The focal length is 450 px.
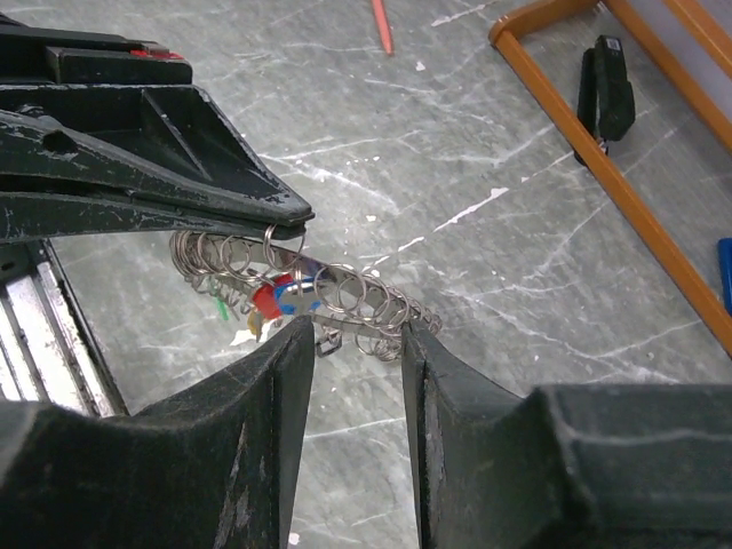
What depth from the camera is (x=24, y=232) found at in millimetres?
153

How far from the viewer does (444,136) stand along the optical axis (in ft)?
1.647

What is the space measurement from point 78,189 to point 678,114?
0.632m

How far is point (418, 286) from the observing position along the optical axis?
44.9 cm

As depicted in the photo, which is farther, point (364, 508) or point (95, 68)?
point (364, 508)

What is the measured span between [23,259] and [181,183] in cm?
36.7

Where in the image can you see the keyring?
[332, 300]

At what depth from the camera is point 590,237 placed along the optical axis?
0.485m

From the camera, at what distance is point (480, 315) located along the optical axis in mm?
447

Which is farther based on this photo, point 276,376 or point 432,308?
point 432,308

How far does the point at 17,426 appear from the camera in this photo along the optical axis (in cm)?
3.3

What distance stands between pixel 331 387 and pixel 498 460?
377mm

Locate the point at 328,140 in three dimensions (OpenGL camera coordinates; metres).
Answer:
(-0.049, 0.142, -0.487)

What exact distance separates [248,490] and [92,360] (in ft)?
1.280

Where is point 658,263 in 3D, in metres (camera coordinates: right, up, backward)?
(0.308, 0.008, -0.483)

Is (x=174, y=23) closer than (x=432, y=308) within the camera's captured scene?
No

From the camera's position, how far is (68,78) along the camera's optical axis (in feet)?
0.507

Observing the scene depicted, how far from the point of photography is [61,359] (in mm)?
395
